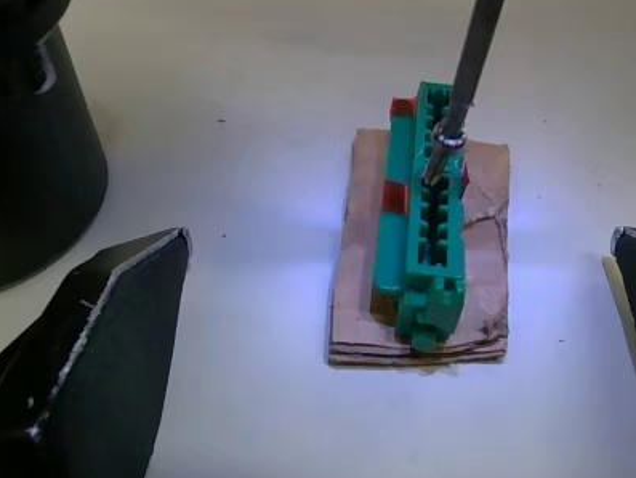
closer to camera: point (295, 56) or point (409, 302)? point (409, 302)
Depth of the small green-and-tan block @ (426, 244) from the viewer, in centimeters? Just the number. 9.6
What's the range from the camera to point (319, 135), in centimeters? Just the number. 12.9
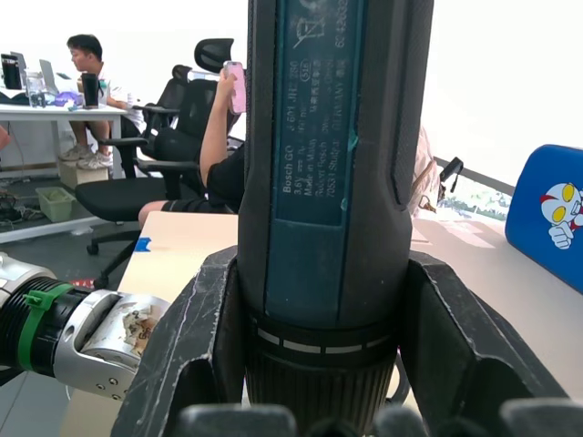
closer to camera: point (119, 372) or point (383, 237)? point (383, 237)
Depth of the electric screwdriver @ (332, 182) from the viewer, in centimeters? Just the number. 6.1
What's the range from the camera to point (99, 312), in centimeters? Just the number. 21.3
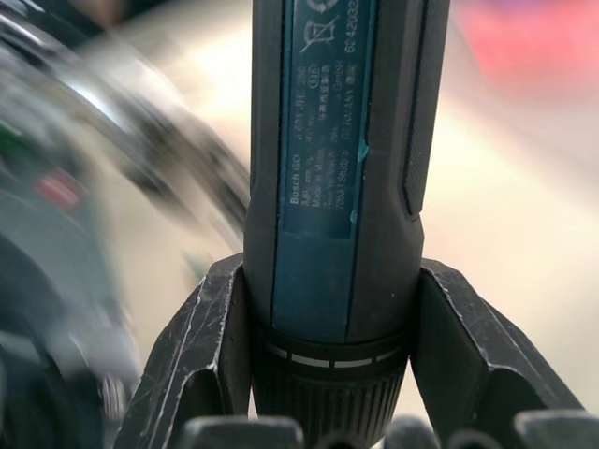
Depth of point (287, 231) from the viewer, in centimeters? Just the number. 6.6
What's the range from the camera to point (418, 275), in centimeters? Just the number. 7.6
